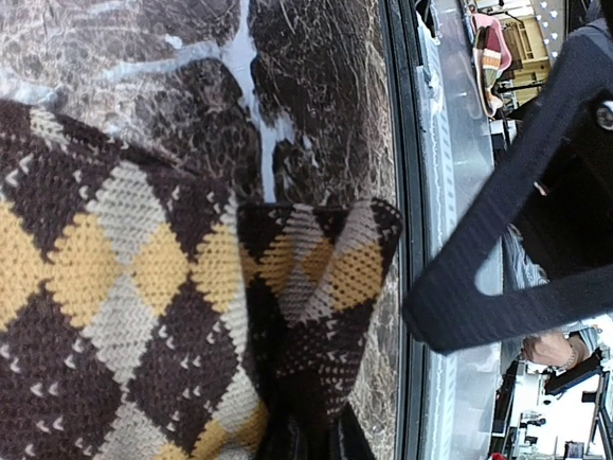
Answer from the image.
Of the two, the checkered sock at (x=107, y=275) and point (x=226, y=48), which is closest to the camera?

checkered sock at (x=107, y=275)

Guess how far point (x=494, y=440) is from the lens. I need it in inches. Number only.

23.8

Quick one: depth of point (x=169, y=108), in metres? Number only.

0.078

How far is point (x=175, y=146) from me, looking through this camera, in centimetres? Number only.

7.9

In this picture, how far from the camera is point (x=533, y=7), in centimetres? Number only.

260.4

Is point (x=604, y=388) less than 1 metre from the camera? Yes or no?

no

